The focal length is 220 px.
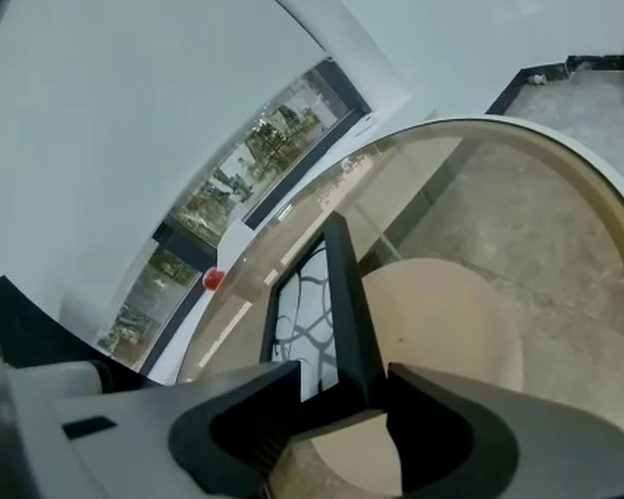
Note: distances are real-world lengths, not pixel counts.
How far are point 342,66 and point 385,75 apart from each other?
0.633 feet

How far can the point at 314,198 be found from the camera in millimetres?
467

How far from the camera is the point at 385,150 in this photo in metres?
0.344

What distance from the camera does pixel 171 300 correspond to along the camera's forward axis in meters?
0.972

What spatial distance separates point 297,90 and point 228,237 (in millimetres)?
779

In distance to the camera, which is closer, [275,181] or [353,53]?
[353,53]

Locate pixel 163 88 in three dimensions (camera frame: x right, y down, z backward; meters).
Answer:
(-0.485, -0.507, -0.574)

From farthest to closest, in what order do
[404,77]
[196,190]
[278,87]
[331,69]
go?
[196,190] → [331,69] → [278,87] → [404,77]

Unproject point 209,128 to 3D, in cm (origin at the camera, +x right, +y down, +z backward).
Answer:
(-33.7, -38.7, -65.8)

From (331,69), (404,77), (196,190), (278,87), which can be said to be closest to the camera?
(404,77)

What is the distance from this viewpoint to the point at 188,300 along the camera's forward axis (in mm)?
889

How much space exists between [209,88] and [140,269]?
0.772 m

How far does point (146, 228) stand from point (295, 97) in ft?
2.743

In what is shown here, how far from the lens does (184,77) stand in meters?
0.583

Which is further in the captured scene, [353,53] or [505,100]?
[505,100]

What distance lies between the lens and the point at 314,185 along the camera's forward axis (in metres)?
0.469

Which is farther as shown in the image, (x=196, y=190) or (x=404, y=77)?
(x=196, y=190)

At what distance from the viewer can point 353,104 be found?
0.867m

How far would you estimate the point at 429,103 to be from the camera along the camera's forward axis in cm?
65.5

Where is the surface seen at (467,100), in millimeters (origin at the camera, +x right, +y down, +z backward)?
(626, -640, -703)

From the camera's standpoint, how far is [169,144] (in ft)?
2.081

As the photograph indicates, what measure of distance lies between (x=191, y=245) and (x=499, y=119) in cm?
90.1

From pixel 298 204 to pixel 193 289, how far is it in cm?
66.6
